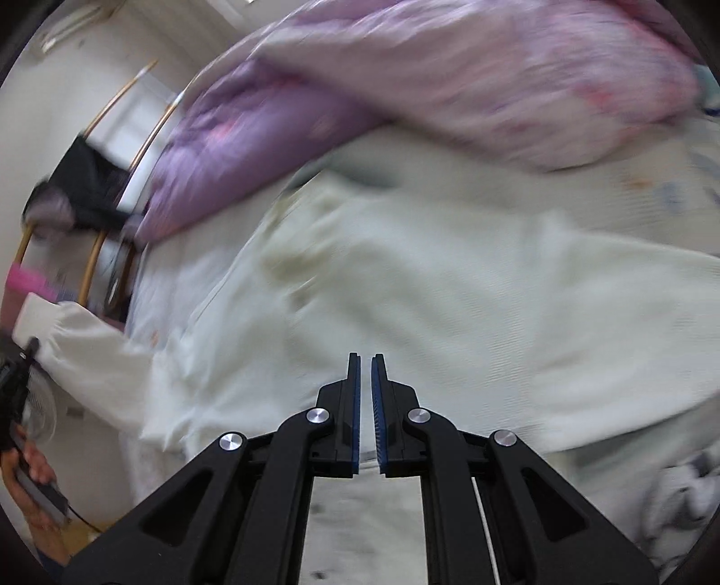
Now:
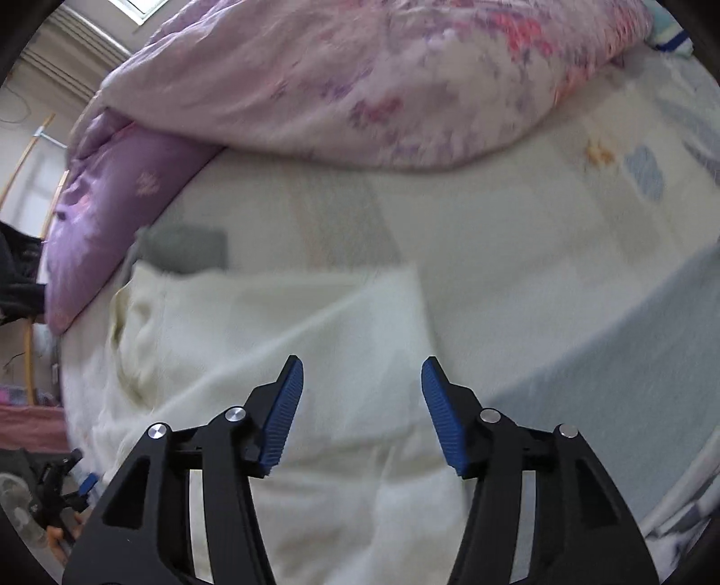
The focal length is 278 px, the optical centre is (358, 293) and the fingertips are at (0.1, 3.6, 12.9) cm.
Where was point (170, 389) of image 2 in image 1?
[344, 263]
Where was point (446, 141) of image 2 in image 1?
[550, 155]
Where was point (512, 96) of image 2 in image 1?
[591, 137]
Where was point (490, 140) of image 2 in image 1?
[574, 160]
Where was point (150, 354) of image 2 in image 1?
[329, 235]
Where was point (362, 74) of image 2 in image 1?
[507, 103]
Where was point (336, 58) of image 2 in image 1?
[493, 88]
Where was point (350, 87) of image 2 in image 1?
[500, 109]
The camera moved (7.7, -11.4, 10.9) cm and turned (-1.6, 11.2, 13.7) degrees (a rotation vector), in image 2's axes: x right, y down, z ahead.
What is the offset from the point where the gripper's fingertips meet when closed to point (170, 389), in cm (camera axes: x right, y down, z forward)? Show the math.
Match in image 1: (344, 263)
Lens distortion: too large to triangulate
Depth ≈ 19.6 cm
Right of the camera ≈ -16.9 cm
Down from the camera ≈ 8.6 cm
From the fingertips = (right, down, depth) - fingertips = (-16.9, 8.6, 19.6) - (0.1, 3.6, 12.9) = (-17.0, 5.0, 6.7) cm
Between the fingers? no
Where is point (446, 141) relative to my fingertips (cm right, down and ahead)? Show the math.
Match in image 1: (550, 155)
Lens distortion: too large to triangulate
Depth ≈ 19.2 cm
Right of the camera ≈ 7.1 cm
Down from the camera ≈ -12.3 cm
From the fingertips = (right, down, depth) - fingertips = (7.1, -12.3, 19.2) - (0.1, 3.6, 12.9) = (7.0, -15.9, 6.3) cm
Between the fingers? no
